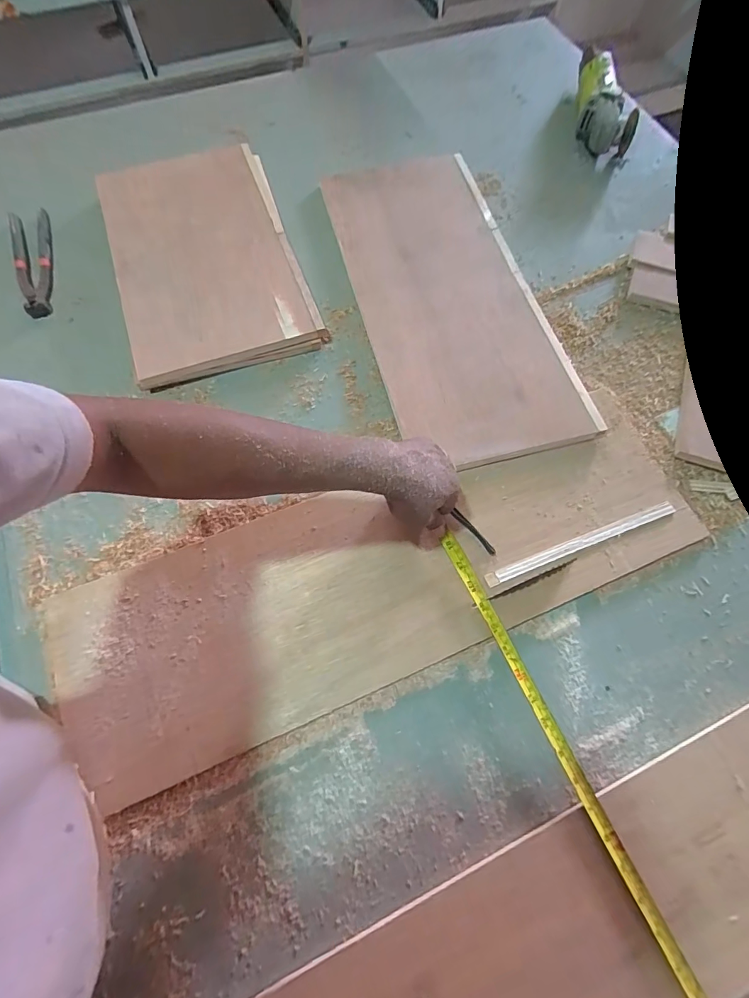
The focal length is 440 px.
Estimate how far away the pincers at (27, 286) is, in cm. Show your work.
Opposite edges: (39, 210), (51, 314)
True size across the view ≈ 15.9 cm
Size in the image = √((51 − 39)² + (314 − 210)²) = 105 px
Distance from the camera = focal length × true size / size in the image = 440 × 15.9 / 105 = 66.6 cm
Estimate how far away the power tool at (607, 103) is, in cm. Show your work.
Opposite edges: (605, 50), (598, 159)
True size across the view ≈ 21.5 cm
Size in the image = √((605 − 598)² + (159 − 50)²) = 109 px
Distance from the camera = focal length × true size / size in the image = 440 × 21.5 / 109 = 86.8 cm
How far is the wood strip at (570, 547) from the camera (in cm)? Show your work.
Opposite edges: (486, 585), (674, 508)
True size across the view ≈ 24.0 cm
Size in the image = √((674 − 486)² + (585 − 508)²) = 203 px
Distance from the camera = focal length × true size / size in the image = 440 × 24.0 / 203 = 52.0 cm
